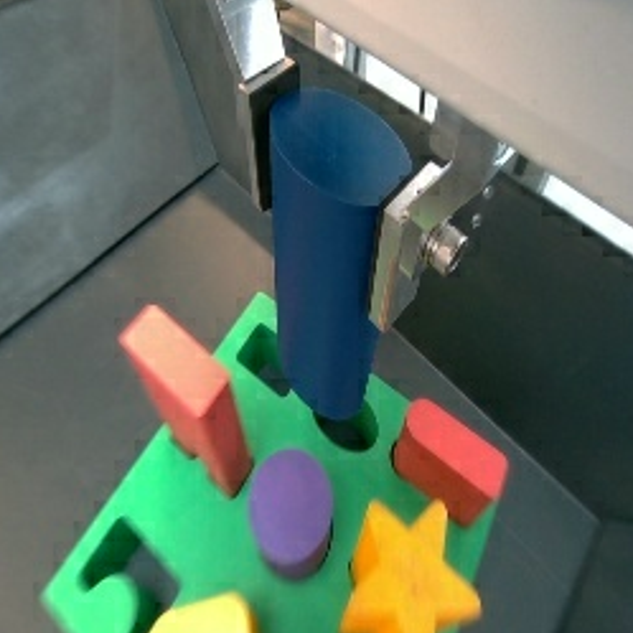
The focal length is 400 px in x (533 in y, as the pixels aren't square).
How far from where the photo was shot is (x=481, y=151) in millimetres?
98

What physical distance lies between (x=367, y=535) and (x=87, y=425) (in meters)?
0.288

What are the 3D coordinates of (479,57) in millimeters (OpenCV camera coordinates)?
(28, -33, 68)

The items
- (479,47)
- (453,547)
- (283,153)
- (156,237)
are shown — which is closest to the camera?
(479,47)

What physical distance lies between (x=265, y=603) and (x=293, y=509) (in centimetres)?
6.2

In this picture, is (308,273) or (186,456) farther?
(186,456)

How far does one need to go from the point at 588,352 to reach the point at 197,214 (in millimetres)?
405

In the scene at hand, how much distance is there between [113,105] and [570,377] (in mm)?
504

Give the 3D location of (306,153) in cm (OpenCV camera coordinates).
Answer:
(-0.3, -4.1, 13.2)

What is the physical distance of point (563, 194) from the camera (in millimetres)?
427

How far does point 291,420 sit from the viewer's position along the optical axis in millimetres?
307

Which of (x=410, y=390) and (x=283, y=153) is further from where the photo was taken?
(x=410, y=390)

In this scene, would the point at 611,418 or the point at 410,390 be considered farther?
the point at 410,390

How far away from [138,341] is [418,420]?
172mm

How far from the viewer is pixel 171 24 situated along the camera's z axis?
19.08 inches

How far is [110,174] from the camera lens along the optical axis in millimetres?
450

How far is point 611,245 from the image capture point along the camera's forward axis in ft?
0.839

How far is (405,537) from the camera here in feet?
0.573

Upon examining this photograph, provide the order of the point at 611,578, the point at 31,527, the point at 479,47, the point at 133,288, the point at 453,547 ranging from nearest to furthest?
the point at 479,47 < the point at 453,547 < the point at 611,578 < the point at 31,527 < the point at 133,288

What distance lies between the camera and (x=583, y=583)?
299mm

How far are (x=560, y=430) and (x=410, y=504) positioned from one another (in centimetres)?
14.0

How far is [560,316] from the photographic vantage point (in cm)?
29.1

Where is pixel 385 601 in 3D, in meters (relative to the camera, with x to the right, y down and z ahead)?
(0.028, 0.089, 0.164)
